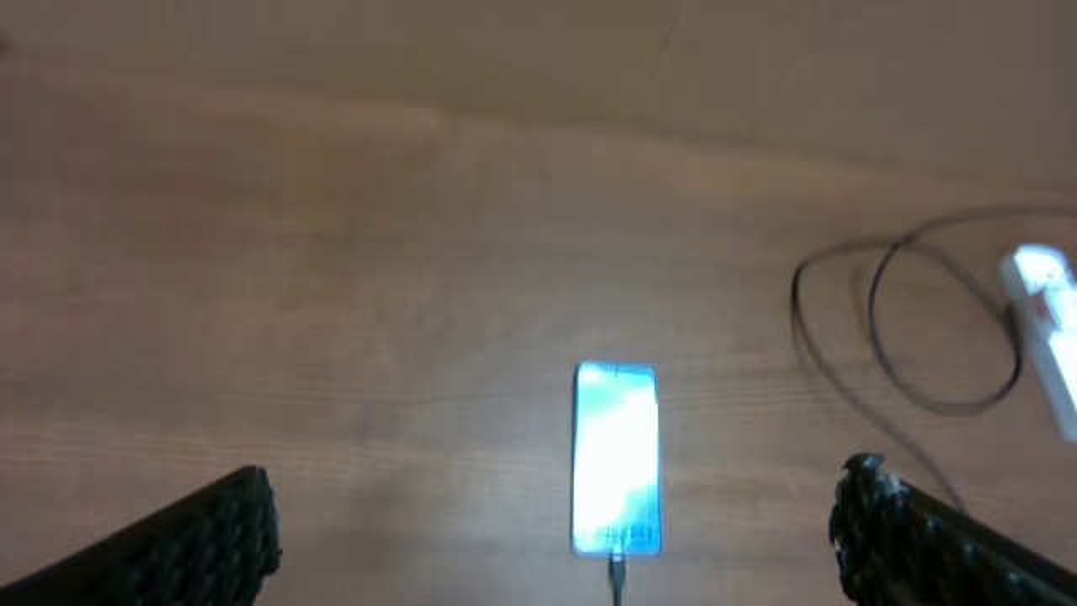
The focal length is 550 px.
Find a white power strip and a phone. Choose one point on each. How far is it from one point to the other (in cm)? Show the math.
White power strip: pixel (1037, 276), depth ≈ 60.3 cm
Phone: pixel (615, 457), depth ≈ 47.6 cm
Difference in the image plane ≈ 51.5 cm
Depth difference = 60.3 - 47.6 = 12.7 cm
Total distance = √(difference in the image plane² + depth difference²) = √(51.5² + 12.7²) = 53.0 cm
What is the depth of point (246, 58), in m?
0.574
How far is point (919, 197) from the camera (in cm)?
66.1
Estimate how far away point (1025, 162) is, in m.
0.666
